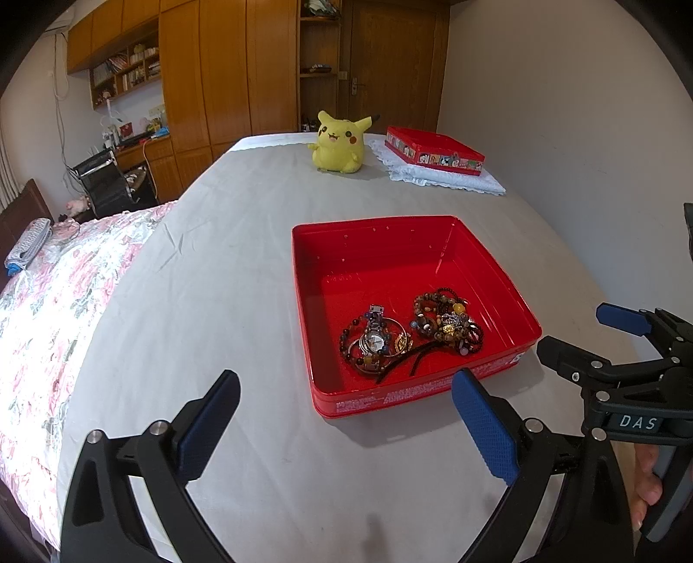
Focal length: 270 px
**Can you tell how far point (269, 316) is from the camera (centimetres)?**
31.3 cm

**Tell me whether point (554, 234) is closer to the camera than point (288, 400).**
No

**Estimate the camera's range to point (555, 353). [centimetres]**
11.4 cm

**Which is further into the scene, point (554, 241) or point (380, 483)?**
Point (554, 241)

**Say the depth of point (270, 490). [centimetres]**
18.2 cm

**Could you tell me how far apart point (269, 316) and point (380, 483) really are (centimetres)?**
22.4 cm

